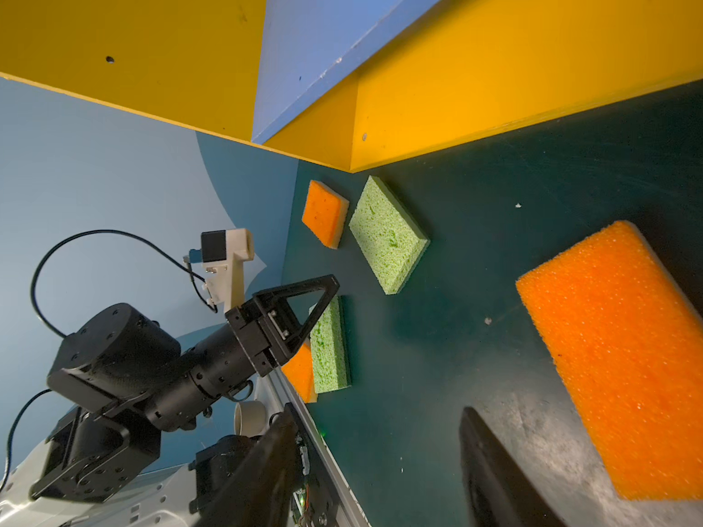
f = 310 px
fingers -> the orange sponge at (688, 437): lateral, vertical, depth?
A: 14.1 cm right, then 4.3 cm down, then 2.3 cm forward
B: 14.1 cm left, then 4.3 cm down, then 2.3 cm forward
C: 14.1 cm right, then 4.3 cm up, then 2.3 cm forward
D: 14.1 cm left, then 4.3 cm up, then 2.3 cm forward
A

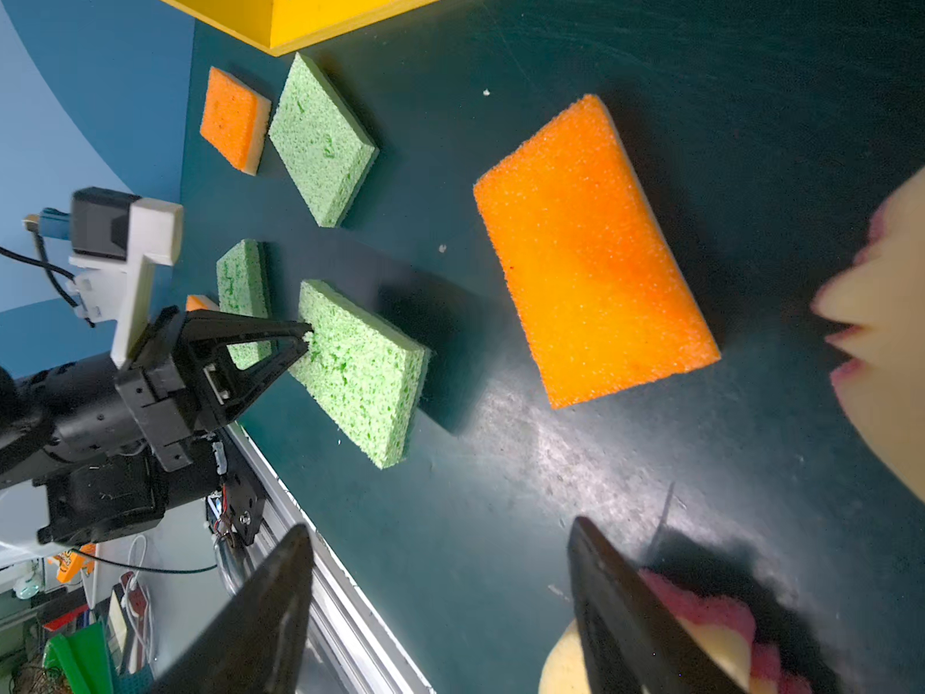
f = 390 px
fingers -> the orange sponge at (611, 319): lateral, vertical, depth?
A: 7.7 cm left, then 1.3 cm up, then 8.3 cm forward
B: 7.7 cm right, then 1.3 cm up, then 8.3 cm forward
B

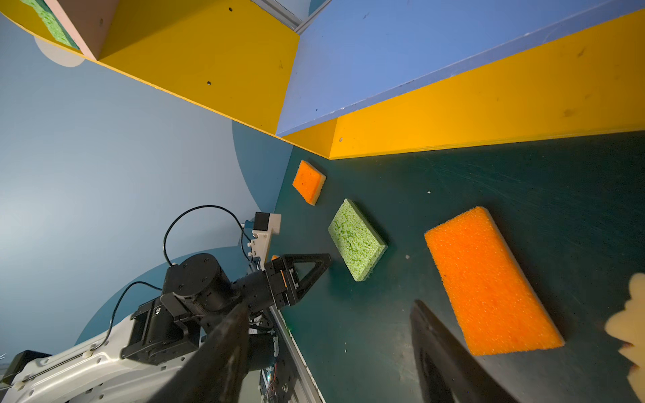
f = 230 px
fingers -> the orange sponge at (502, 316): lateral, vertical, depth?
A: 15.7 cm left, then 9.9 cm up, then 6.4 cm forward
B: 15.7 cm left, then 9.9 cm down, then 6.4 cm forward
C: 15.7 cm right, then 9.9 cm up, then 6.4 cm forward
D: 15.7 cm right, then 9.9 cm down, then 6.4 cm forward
D

